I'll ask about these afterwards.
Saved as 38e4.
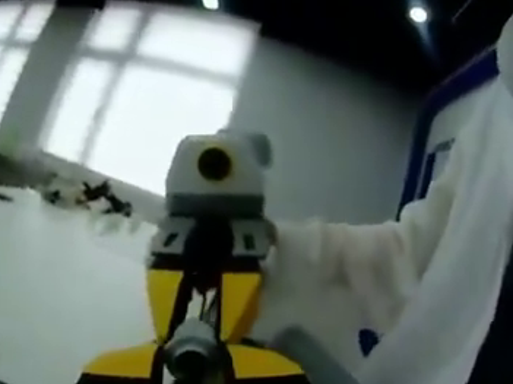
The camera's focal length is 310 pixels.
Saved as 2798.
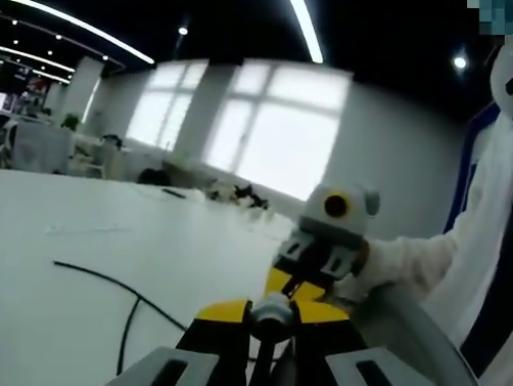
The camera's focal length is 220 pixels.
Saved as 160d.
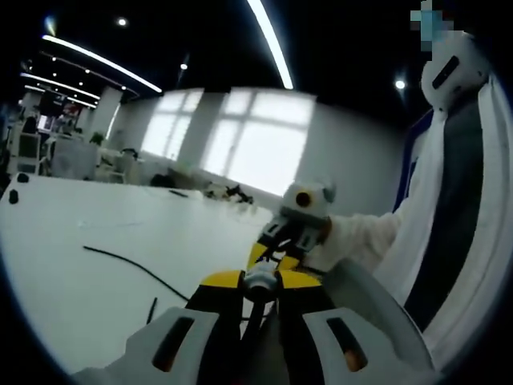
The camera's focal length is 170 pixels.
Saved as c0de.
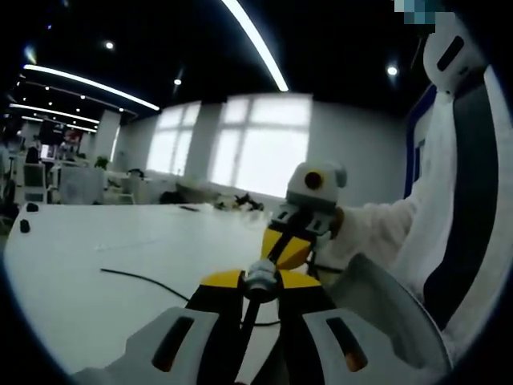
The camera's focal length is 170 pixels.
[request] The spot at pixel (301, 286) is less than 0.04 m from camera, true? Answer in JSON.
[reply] {"result": false}
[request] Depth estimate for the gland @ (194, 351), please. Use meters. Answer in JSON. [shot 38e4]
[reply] {"result_m": 0.10}
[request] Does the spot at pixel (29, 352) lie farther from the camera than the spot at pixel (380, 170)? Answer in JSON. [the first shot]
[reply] {"result": false}
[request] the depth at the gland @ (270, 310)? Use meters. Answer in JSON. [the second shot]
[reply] {"result_m": 0.09}
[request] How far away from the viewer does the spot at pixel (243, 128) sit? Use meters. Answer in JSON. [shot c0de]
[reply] {"result_m": 2.82}
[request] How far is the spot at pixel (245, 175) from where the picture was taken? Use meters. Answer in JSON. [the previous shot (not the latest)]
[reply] {"result_m": 2.72}
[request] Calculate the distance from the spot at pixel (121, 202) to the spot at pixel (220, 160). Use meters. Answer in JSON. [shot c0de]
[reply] {"result_m": 1.87}
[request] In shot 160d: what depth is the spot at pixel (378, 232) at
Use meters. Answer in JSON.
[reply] {"result_m": 0.29}
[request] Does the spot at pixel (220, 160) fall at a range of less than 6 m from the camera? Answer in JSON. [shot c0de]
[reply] {"result": true}
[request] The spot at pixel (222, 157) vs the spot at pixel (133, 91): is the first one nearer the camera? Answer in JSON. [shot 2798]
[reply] {"result": true}
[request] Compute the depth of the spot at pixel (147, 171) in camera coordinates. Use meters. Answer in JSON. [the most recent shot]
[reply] {"result_m": 3.76}
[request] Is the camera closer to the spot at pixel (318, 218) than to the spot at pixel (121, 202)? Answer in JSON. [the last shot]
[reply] {"result": true}
